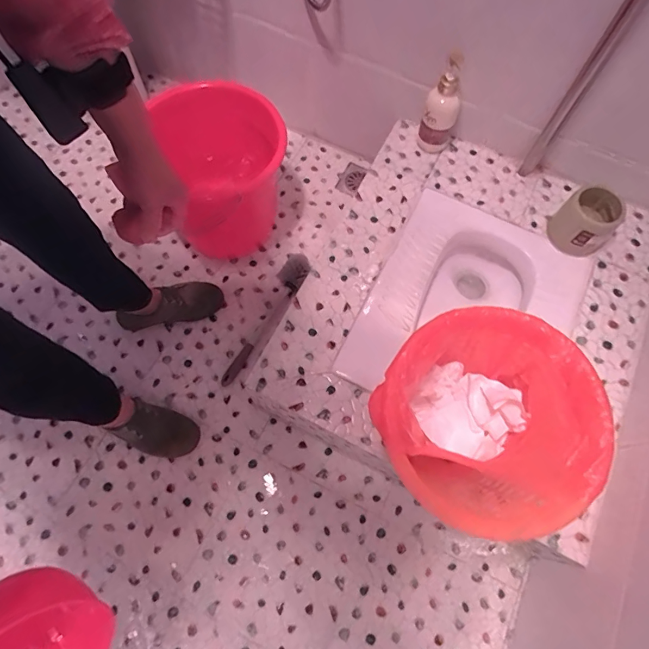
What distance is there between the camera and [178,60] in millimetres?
1202

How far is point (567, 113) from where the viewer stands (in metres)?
0.892

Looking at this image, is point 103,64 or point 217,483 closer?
point 103,64

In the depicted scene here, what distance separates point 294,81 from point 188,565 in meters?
1.178

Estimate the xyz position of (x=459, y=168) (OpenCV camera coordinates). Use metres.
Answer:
(0.322, -0.371, 1.019)

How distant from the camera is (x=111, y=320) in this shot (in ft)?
3.423

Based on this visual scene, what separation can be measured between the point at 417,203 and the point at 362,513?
69.0cm

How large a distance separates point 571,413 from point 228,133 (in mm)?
944

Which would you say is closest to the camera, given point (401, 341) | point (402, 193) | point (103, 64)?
point (103, 64)

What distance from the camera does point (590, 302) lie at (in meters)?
0.899

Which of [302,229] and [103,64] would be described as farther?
[302,229]

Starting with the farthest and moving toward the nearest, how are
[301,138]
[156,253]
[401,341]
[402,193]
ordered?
[301,138] → [156,253] → [402,193] → [401,341]

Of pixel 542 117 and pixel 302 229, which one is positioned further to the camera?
pixel 302 229

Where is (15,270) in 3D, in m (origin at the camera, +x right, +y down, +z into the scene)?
(-0.793, -0.137, 1.097)

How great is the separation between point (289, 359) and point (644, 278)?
78.1cm

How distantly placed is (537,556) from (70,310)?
117.3 centimetres

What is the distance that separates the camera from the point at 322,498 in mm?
909

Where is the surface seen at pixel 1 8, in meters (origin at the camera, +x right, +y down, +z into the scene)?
(-0.261, -0.255, 0.345)

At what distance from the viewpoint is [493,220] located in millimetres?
969

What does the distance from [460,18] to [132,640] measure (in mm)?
1356

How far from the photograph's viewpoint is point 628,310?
2.912 ft

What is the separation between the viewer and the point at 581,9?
71.7 centimetres

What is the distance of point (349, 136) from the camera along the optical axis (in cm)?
118.6
